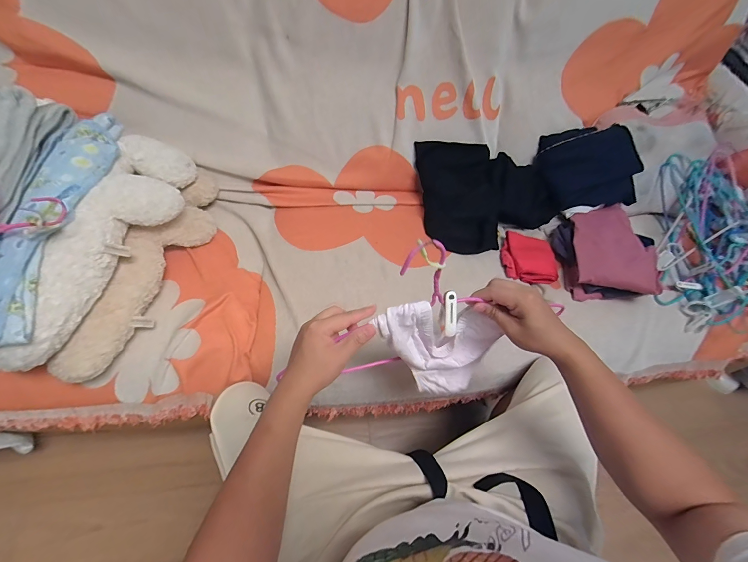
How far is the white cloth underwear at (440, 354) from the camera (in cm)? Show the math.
Opposite edges: (379, 333), (503, 333)
True span ≈ 18.4 cm
Span in pixels = 503 − 379 = 124 px
Focal length ≈ 330 px
Depth = focal length × true span ÷ span in pixels = 330 × 18.4 ÷ 124 = 49.0 cm
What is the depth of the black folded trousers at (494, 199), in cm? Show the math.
Opposite edges: (422, 205), (556, 205)
True span ≈ 35.4 cm
Span in pixels = 556 − 422 = 134 px
Depth = focal length × true span ÷ span in pixels = 330 × 35.4 ÷ 134 = 87.2 cm
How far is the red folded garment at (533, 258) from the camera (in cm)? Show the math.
Opposite edges: (501, 262), (557, 262)
True span ≈ 13.7 cm
Span in pixels = 557 − 501 = 56 px
Depth = focal length × true span ÷ span in pixels = 330 × 13.7 ÷ 56 = 80.7 cm
